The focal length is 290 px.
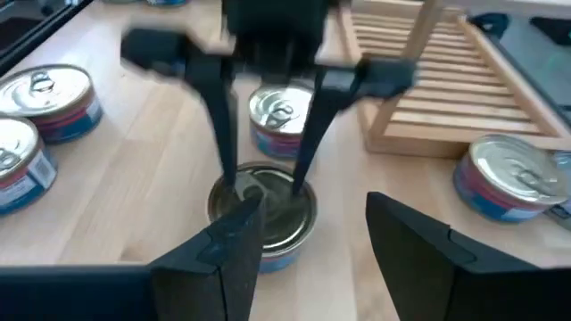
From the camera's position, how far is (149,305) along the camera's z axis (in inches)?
1.39

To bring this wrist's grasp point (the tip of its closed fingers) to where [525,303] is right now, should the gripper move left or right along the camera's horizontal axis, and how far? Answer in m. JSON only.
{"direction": "right", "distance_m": 0.026}

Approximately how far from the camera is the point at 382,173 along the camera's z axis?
0.30 m

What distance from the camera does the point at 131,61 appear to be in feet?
0.56

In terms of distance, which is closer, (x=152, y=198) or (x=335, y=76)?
(x=335, y=76)

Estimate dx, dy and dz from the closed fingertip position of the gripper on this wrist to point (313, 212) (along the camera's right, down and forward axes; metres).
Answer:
(0.009, 0.019, 0.098)

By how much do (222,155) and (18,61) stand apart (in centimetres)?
39.3

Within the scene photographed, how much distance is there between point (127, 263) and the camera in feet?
0.73

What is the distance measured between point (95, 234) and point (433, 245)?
0.26 meters

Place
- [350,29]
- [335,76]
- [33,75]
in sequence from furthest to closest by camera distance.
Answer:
[350,29]
[33,75]
[335,76]

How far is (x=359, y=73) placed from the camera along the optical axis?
185mm

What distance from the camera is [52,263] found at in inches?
8.59

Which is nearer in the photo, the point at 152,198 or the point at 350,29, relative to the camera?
the point at 152,198

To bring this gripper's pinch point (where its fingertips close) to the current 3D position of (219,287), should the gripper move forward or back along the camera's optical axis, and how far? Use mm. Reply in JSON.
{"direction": "back", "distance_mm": 50}

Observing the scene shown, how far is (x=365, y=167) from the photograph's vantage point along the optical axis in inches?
12.14

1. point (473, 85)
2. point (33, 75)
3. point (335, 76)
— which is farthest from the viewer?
point (473, 85)

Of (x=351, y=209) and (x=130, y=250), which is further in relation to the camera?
(x=351, y=209)

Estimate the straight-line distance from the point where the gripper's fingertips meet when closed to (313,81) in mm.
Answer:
111

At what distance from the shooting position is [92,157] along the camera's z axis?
28.7 cm

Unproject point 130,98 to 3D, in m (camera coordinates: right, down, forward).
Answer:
(-0.190, -0.076, 0.350)

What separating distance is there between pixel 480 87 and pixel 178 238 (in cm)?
45.3

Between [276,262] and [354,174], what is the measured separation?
0.13 m

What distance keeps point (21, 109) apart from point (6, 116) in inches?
0.52

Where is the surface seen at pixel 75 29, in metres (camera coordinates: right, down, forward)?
(-0.331, -0.205, 0.448)

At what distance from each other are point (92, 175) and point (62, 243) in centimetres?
7.0

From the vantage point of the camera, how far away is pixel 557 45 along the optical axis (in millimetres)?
2512

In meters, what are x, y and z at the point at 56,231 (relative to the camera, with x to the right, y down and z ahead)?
(-0.189, 0.058, 0.234)
